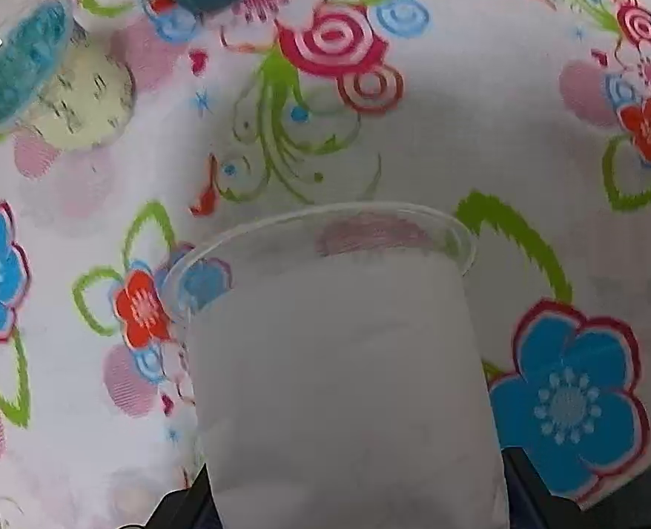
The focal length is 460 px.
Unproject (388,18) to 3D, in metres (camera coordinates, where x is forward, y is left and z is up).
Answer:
(0.209, -0.029, 0.127)

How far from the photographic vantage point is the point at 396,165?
0.661 feet

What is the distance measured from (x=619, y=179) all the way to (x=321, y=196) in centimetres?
14.1

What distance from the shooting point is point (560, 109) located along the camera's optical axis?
188 mm

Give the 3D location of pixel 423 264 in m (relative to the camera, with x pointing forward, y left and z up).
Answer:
(0.098, -0.021, 0.000)

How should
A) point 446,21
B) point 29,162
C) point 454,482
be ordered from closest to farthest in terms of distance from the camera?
point 454,482 < point 446,21 < point 29,162

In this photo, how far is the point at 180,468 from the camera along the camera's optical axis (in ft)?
0.689

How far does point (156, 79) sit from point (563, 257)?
0.759 feet

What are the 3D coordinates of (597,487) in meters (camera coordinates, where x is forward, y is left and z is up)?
(0.167, -0.127, -0.101)

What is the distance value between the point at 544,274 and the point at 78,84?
23.5 cm

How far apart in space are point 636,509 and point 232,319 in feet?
1.290

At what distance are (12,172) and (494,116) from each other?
0.296m

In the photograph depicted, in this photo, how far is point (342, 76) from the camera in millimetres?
211

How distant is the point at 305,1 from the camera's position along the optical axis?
220 millimetres

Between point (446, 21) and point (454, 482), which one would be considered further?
point (446, 21)

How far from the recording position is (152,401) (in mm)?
216

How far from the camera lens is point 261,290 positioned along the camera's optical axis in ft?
0.307

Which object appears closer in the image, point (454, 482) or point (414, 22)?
point (454, 482)

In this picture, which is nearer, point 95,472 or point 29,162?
point 95,472

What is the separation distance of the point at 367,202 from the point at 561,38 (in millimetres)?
135

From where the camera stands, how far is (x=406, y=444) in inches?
3.15

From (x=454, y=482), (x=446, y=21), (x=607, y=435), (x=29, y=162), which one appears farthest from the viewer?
(x=29, y=162)

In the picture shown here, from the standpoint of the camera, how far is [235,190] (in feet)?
0.709
